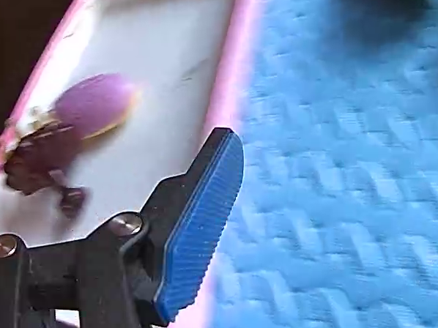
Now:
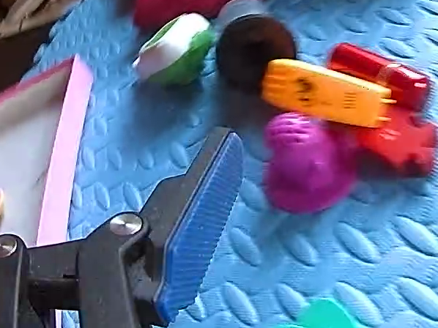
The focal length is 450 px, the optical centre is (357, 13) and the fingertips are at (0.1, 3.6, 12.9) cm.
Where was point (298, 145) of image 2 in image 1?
out of view
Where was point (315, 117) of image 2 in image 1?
out of view
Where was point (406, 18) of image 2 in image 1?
out of view
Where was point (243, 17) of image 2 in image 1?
out of view
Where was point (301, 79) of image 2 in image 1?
out of view
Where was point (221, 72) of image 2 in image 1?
out of view
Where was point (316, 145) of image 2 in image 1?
out of view
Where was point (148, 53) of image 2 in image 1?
out of view
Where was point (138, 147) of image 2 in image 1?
[345, 58]
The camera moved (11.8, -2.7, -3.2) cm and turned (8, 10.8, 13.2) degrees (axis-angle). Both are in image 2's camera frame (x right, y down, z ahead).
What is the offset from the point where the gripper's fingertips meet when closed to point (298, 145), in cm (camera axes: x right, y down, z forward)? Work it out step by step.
In image 1: out of view, so can't triangulate
Estimated depth: about 22.2 cm
Right of the camera: about -3.0 cm
Down from the camera: about 6.7 cm
Offset = (right, down, depth) - fingertips = (-3.0, 6.7, 22.2) - (0.1, 3.6, 12.9) = (-3.1, 3.1, 9.3) cm
Between the fingers? no
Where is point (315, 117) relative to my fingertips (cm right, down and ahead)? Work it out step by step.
In image 1: out of view, so can't triangulate
Estimated depth: about 23.6 cm
Right of the camera: about -2.3 cm
Down from the camera: about 5.6 cm
Offset = (right, down, depth) - fingertips = (-2.3, 5.6, 23.6) - (0.1, 3.6, 12.9) = (-2.4, 2.0, 10.7) cm
Between the fingers? no
